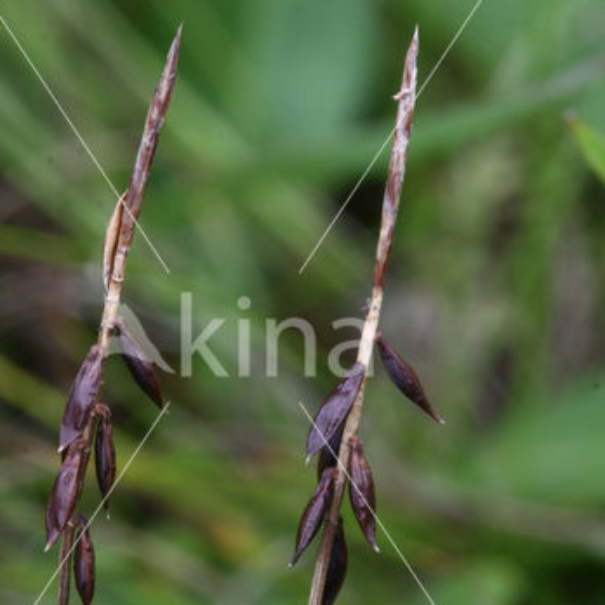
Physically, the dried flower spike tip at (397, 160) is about 1.1 centimetres in length.
